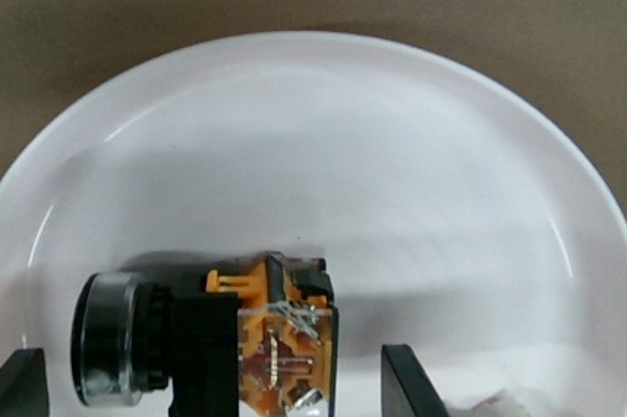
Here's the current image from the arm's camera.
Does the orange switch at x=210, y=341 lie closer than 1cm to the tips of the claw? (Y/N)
N.
